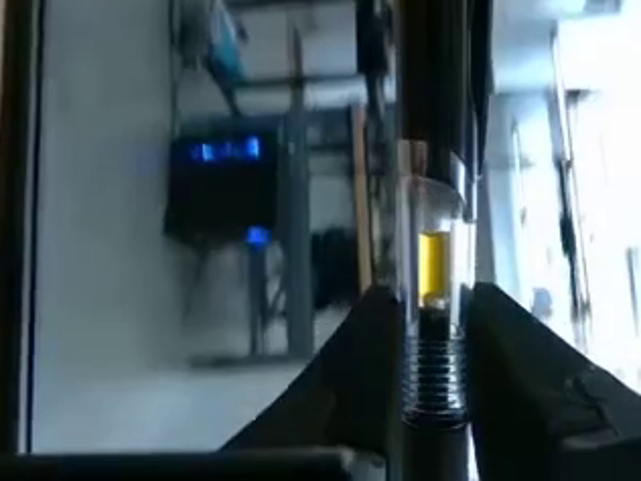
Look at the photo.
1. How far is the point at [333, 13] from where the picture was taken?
3.647 m
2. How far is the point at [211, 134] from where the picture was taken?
3.148 m
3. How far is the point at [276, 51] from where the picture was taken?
3.680 m
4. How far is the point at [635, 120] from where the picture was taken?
3.823 m
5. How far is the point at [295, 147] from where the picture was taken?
3.327 m
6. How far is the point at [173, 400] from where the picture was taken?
2.940 m
